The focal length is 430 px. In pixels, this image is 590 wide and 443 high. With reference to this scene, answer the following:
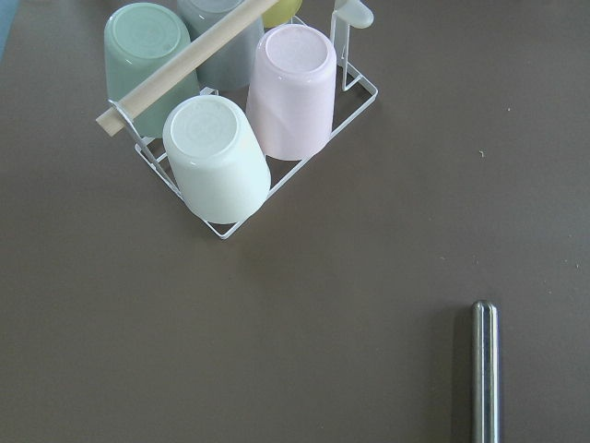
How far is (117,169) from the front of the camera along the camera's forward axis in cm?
44.1

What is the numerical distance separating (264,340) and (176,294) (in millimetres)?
95

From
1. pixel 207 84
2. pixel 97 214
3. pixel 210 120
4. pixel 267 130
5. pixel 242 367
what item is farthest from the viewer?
pixel 97 214

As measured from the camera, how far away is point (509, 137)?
0.465 meters

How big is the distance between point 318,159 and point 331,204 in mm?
51

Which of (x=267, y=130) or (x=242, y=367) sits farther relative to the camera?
(x=242, y=367)

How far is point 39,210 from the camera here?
42.8 centimetres

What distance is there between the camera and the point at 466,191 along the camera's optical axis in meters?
0.450

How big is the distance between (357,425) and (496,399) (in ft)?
0.419

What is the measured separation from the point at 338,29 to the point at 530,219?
27.8cm

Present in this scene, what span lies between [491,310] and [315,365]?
0.175m

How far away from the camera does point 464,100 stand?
474 millimetres

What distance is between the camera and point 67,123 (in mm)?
450

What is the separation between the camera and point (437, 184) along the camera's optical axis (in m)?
0.451

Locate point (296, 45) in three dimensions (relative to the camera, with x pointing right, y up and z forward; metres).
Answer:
(0.001, 0.124, 0.299)

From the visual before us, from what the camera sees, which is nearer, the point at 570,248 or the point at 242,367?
the point at 242,367

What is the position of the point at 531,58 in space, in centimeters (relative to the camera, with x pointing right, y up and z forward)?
(27.0, 18.9, 48.8)

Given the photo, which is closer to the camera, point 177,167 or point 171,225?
point 177,167

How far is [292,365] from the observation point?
0.405 metres

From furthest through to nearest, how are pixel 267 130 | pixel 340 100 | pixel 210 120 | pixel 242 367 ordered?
1. pixel 340 100
2. pixel 242 367
3. pixel 267 130
4. pixel 210 120

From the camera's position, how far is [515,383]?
1.341 ft

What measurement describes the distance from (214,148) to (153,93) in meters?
0.051

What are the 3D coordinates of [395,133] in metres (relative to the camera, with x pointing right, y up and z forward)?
(0.107, 0.097, 0.462)
